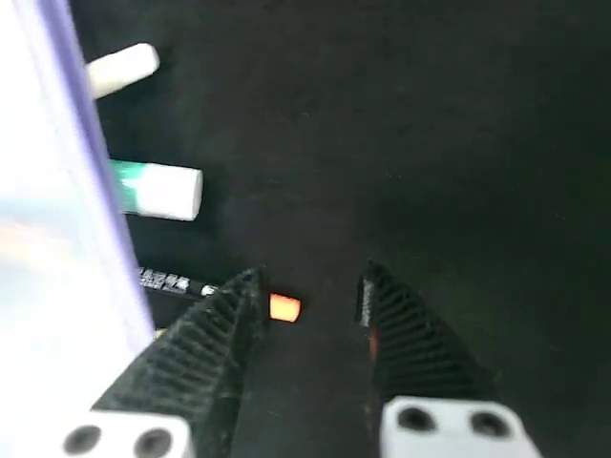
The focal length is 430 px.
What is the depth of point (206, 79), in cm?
17.8
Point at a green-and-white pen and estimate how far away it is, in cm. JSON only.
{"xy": [158, 189], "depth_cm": 17.6}
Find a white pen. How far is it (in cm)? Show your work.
Location: (122, 70)
Endpoints: (90, 82), (158, 55)
Span in pixels = √((158 − 90)² + (82 − 55)²) = 73 px
True span ≈ 2.9 cm
Depth = focal length × true span / span in pixels = 430 × 2.9 / 73 = 17.1 cm
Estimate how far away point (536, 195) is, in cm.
19.3
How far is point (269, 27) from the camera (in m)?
0.18
